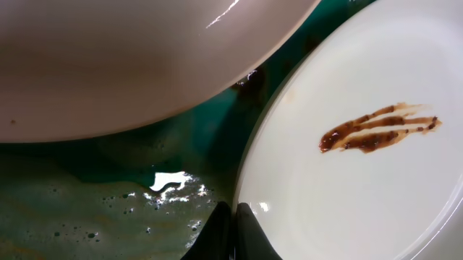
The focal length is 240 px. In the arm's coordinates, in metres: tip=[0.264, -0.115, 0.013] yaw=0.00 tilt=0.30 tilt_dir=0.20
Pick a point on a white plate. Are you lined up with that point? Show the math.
White plate: at (349, 204)
Going straight down, the gripper lands at: (218, 186)
Error right in the picture ~ 0.073 m
Error up in the picture ~ -0.020 m
Picture right, in the arm's axes = (cos(yaw), sin(yaw)) = (cos(0.00), sin(0.00)) = (1.000, 0.000)
Picture up, in the arm's axes = (-sin(yaw), cos(yaw)) = (0.000, 1.000)
Move = error right * picture right + error up * picture up = 0.073 * (1.000, 0.000) + (-0.020) * (0.000, 1.000) = (0.073, -0.020) m
Target = tip + move = (0.264, -0.115) + (0.073, -0.020) = (0.337, -0.135) m
Distance to move = sqrt(0.073**2 + (-0.020)**2) = 0.076 m
Lined up (within 0.02 m)? 0.076 >= 0.02, so no
